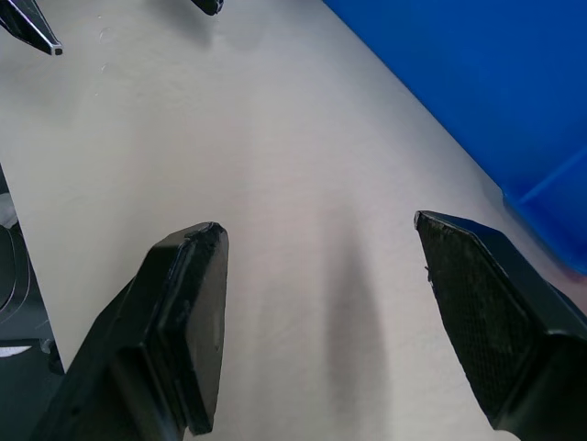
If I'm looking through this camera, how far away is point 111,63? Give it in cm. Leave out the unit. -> 19.8
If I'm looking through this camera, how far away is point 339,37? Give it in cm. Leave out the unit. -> 22.1
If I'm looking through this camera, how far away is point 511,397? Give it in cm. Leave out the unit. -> 6.1
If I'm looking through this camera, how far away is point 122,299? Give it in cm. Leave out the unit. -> 6.3
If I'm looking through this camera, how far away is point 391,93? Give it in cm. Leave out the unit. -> 20.0
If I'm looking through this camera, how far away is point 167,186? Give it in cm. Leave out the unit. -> 16.1
